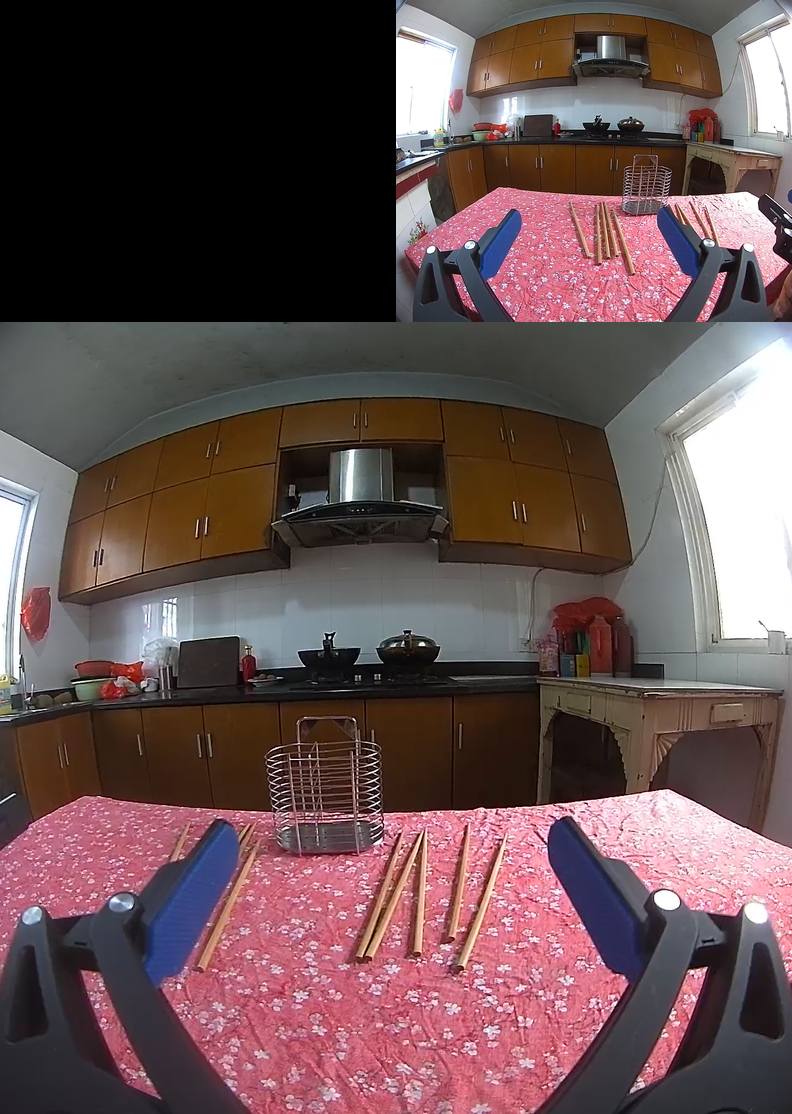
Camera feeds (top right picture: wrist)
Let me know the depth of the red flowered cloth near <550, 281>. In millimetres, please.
212 millimetres.
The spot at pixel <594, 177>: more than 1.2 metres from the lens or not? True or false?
True.
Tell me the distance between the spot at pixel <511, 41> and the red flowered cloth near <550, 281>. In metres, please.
2.515 metres.
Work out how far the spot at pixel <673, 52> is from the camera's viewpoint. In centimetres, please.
155.1 centimetres.
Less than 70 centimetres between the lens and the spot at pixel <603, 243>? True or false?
True.
